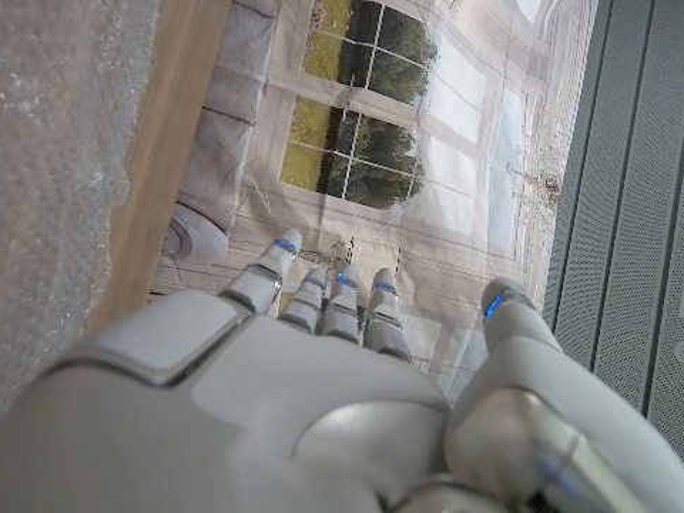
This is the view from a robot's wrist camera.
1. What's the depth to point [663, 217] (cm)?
114.6 cm.
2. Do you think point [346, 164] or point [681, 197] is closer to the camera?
Point [346, 164].
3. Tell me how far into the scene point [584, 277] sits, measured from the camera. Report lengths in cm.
133.4 cm.
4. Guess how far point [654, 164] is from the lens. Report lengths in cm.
121.9 cm.
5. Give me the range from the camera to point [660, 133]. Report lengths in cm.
123.3 cm.
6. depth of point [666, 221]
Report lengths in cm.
113.4 cm.
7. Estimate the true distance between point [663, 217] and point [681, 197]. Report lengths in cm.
7.9 cm.
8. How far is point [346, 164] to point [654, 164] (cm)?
139.1 cm.
